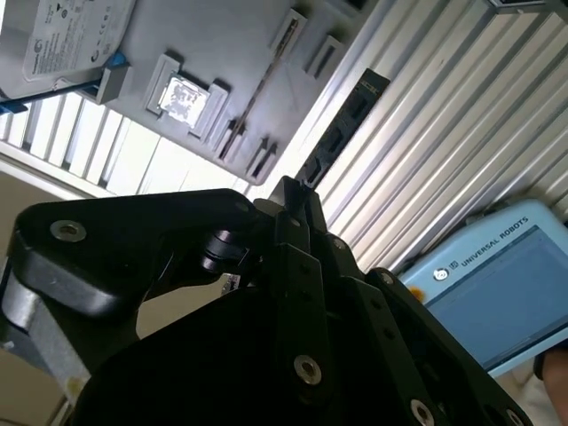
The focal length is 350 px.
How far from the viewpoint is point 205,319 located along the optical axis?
75 millimetres

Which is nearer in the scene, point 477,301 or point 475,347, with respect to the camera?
point 477,301

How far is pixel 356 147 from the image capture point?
1.164 ft

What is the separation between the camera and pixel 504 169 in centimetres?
36.7

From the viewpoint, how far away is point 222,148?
0.325m

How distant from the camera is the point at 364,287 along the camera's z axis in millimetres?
94

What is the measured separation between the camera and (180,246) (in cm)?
9.3

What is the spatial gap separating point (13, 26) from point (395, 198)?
1.115ft

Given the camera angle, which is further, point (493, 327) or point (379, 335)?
point (493, 327)

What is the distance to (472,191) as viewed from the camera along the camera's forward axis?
1.236ft

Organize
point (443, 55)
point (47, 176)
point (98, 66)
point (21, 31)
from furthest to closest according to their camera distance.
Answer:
point (47, 176)
point (443, 55)
point (98, 66)
point (21, 31)

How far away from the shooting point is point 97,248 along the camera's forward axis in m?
0.071

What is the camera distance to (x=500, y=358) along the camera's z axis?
0.458m

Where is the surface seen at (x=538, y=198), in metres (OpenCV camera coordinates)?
(0.280, -0.015, 0.381)

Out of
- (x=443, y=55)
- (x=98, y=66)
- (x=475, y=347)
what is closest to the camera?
(x=98, y=66)

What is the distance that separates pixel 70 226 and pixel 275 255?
0.159 feet

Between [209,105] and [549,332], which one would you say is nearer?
[209,105]

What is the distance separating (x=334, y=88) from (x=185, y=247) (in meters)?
0.273

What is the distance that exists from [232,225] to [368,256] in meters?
0.342

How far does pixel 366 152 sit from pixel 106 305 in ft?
1.063

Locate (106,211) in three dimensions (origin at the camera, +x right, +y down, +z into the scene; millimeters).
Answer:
(-41, 0, 81)

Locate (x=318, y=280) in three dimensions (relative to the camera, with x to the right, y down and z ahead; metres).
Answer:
(0.009, 0.017, 0.089)

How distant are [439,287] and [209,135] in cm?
30.4
